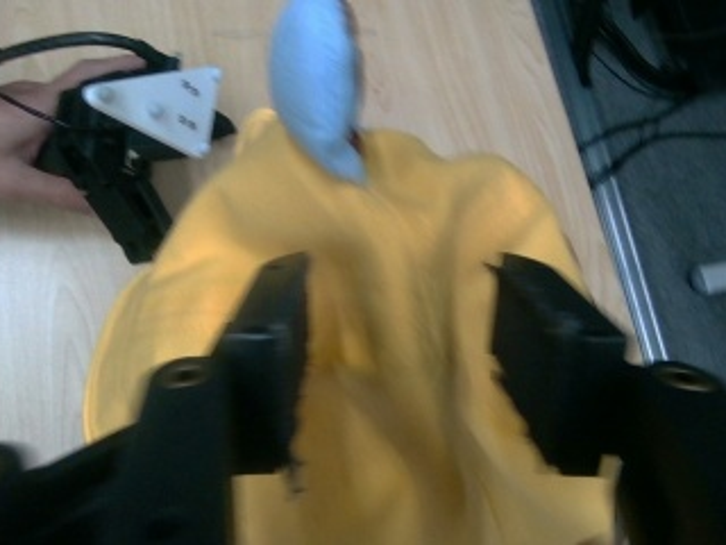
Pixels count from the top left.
Which would the camera see as farther away: the point at 536,182 or the point at 631,73? Answer in a sentence.
Answer:
The point at 631,73 is more distant.
Which would the camera see as farther away: the point at 661,271 or the point at 466,30? Answer in a sentence.
Answer:
The point at 661,271 is more distant.
Which would the camera see as farther away: the point at 7,418 or the point at 722,266? Answer in a sentence.
Answer:
The point at 722,266 is more distant.
Estimate the true distance between the point at 661,271 and the point at 722,266. Answer in cm. Roughly is fine. Answer in a sentence.
Answer:
My estimate is 17 centimetres.
